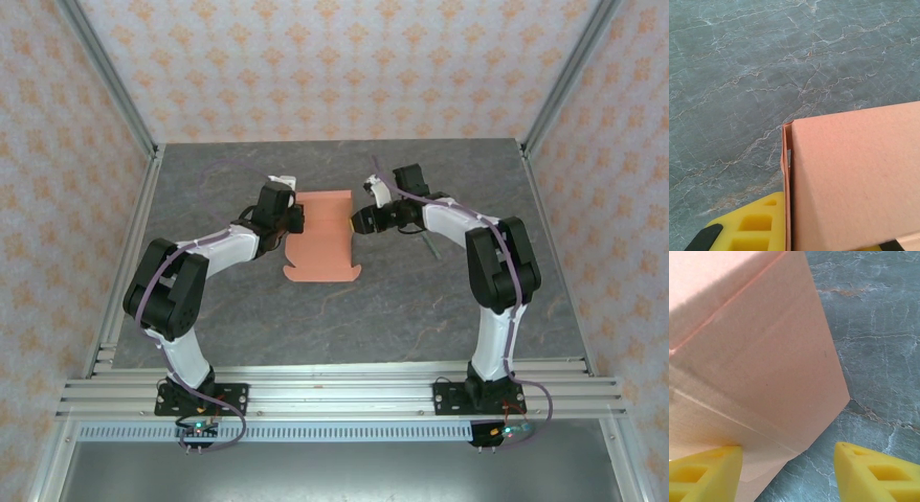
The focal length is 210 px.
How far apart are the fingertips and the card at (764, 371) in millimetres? ~44 millimeters
